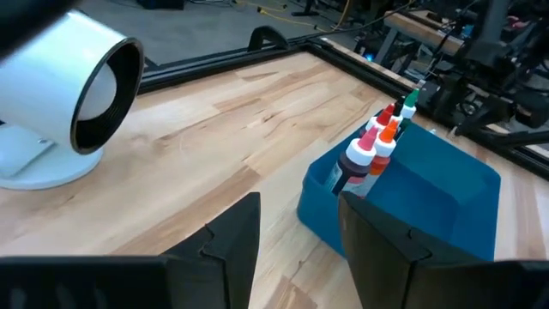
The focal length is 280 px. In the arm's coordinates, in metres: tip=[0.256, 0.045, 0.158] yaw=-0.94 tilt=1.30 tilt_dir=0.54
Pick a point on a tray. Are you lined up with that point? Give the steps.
Tray: at (403, 189)
Going straight down, the gripper lands: below the picture
Offset right in the picture: about 0.231 m
Offset up in the picture: about 0.225 m
Picture right, in the arm's axes = (cos(yaw), sin(yaw)) = (cos(-0.94), sin(-0.94)) = (0.590, -0.808)
Picture up, in the arm's axes = (-sin(yaw), cos(yaw)) = (0.808, 0.590)
Move = offset right * picture right + offset up * picture up = 0.231 * (0.590, -0.808) + 0.225 * (0.808, 0.590) = (0.318, -0.054) m
Target = tip + move = (0.256, 0.045) + (0.318, -0.054) = (0.574, -0.009) m
Length of the move = sqrt(0.318^2 + (-0.054)^2) = 0.323 m
Lined up (within 0.02 m)? 0.323 >= 0.02, so no
